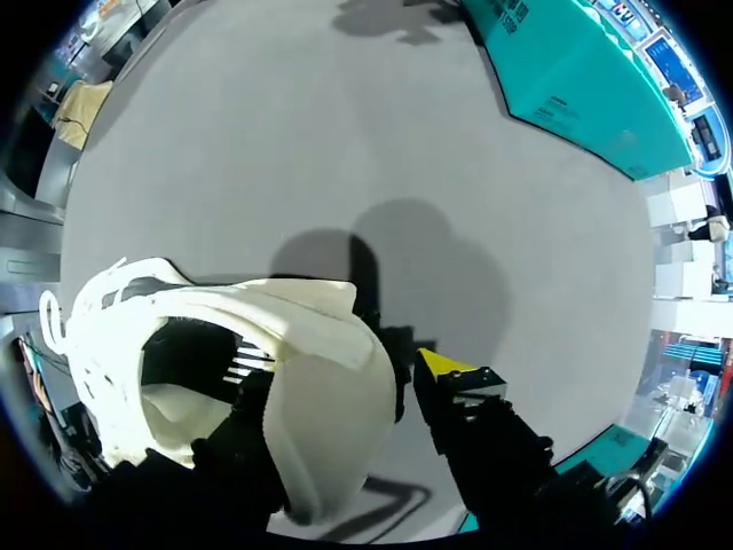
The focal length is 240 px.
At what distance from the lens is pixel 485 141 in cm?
16.9

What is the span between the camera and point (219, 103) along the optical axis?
154 millimetres

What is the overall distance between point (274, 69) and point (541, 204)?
10.72 inches

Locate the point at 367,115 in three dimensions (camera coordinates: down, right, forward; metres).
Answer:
(-0.115, -0.004, 0.163)

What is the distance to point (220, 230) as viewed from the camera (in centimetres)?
15.1

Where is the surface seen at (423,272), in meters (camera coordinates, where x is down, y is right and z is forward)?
(0.005, 0.034, 0.160)

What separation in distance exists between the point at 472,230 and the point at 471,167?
51 millimetres

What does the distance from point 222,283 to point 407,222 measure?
13.7 cm

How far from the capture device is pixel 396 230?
0.160m

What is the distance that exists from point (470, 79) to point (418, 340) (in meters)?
0.242

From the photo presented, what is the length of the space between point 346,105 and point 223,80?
0.139 m

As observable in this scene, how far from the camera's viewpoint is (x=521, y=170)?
6.71 inches

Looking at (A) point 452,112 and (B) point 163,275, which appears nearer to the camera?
(B) point 163,275

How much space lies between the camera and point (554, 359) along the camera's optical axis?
165 millimetres

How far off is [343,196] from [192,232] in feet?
0.394

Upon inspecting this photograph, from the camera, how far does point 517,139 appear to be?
17.2cm

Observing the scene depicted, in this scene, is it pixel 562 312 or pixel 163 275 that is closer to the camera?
pixel 163 275

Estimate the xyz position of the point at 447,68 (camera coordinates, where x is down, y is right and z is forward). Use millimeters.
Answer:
(-191, 73, 171)

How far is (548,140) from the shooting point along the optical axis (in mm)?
176

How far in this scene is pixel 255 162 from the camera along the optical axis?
0.155m
